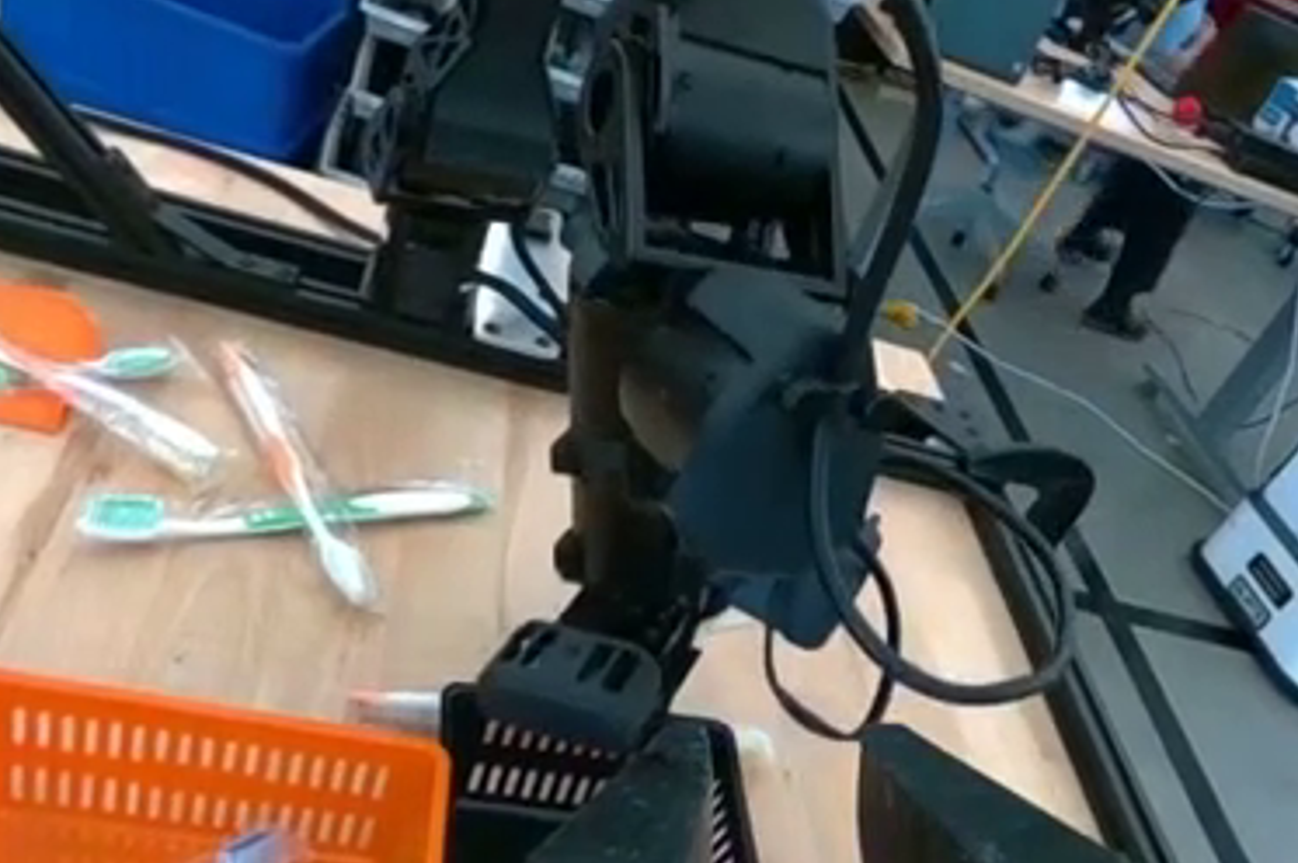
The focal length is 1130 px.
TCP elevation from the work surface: 28.1cm
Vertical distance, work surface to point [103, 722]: 4.5cm
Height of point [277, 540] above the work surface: 0.0cm
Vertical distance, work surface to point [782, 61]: 26.7cm
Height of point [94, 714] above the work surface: 4.8cm
